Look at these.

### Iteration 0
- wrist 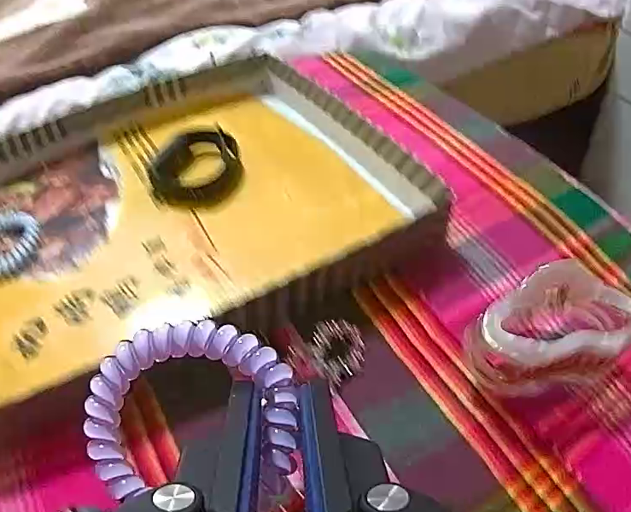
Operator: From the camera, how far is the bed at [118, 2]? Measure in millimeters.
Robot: About 762 mm
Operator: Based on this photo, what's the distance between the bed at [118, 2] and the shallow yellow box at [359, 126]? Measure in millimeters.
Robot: About 648 mm
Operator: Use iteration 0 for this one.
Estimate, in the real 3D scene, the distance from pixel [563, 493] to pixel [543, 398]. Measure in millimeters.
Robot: About 49 mm

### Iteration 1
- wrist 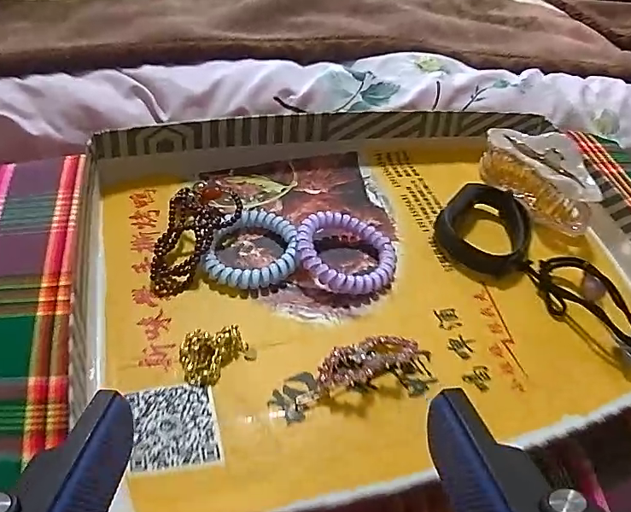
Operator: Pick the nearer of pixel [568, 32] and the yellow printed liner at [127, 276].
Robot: The yellow printed liner at [127, 276]
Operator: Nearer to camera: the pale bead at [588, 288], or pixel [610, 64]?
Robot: The pale bead at [588, 288]
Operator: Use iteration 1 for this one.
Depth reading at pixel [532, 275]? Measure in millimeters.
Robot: About 287 mm
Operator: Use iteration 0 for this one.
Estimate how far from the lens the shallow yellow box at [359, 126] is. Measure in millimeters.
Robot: About 341 mm
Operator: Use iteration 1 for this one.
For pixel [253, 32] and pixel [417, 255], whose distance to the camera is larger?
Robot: Pixel [253, 32]
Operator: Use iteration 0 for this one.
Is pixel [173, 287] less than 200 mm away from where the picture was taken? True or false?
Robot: False
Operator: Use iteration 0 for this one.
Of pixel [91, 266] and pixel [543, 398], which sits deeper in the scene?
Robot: Pixel [91, 266]
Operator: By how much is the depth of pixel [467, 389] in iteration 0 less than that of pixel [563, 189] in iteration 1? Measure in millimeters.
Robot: 61 mm
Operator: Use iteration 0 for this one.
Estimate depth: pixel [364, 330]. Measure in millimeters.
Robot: About 261 mm
